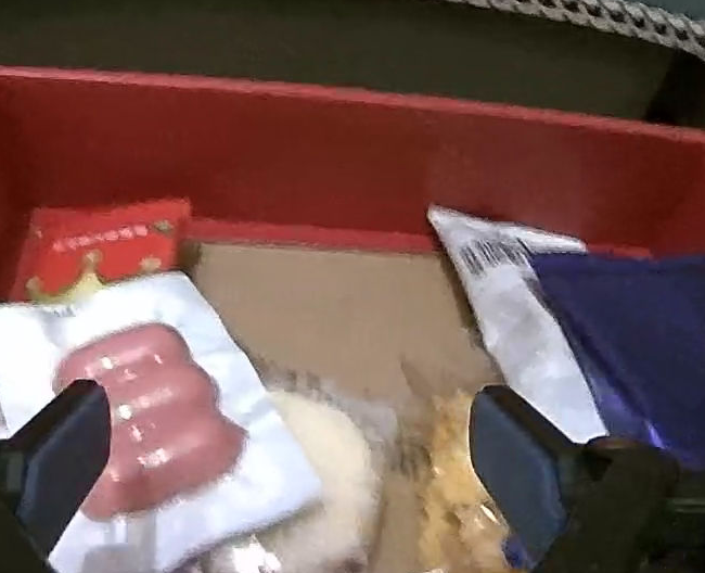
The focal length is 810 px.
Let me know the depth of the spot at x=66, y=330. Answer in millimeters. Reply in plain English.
About 221 mm from the camera.
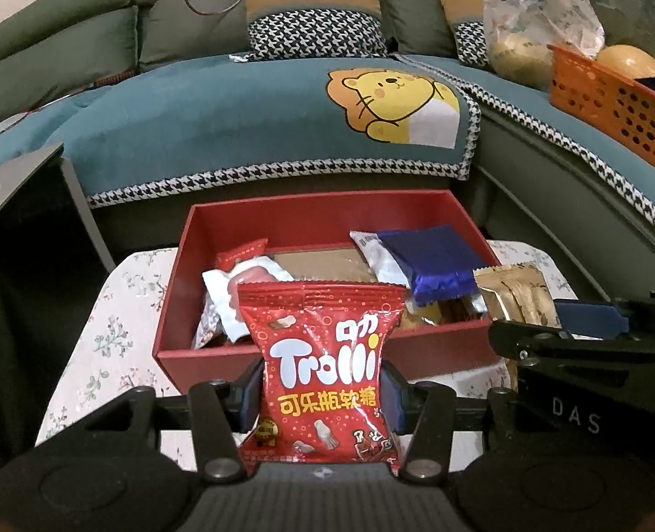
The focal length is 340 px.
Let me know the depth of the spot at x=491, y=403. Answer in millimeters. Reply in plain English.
About 84 mm from the camera.
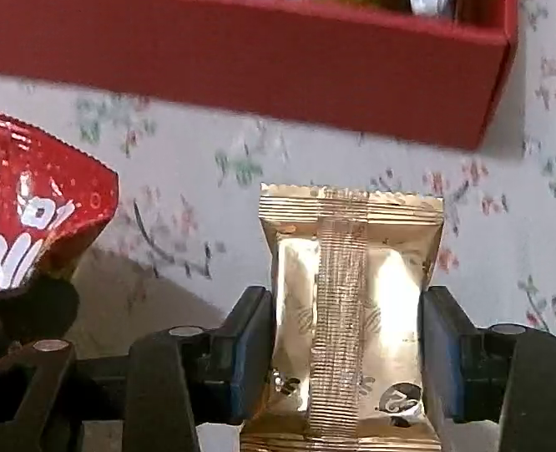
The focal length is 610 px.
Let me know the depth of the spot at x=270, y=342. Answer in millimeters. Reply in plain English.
About 134 mm from the camera.
